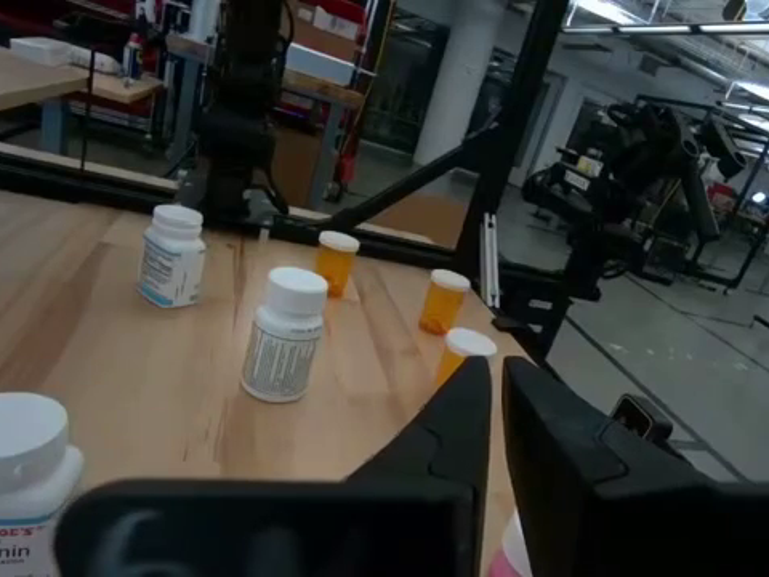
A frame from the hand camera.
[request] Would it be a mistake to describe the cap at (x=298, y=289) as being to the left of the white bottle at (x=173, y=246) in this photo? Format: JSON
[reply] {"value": "yes"}
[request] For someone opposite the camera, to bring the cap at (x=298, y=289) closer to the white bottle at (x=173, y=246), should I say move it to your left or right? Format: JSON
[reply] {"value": "right"}
